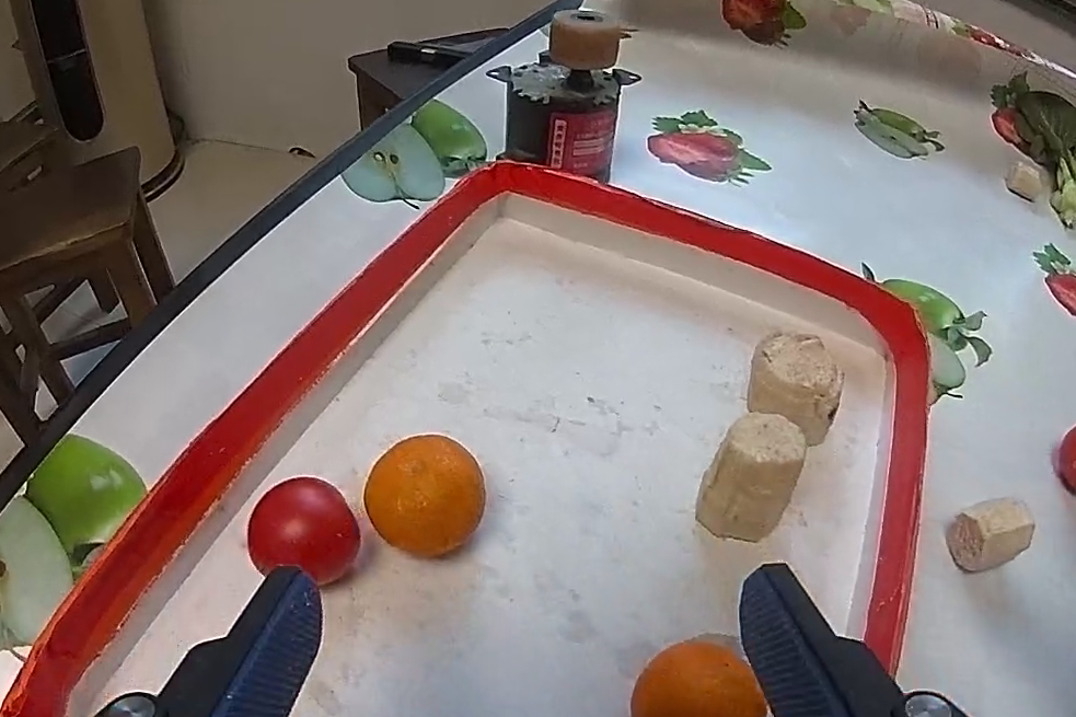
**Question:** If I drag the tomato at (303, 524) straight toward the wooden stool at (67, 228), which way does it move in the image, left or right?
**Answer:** left

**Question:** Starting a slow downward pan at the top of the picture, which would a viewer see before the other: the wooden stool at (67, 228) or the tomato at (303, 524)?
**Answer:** the wooden stool

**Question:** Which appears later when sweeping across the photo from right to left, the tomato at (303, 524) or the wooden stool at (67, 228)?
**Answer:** the wooden stool

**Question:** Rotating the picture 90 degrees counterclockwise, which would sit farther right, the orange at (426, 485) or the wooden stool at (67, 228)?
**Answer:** the orange

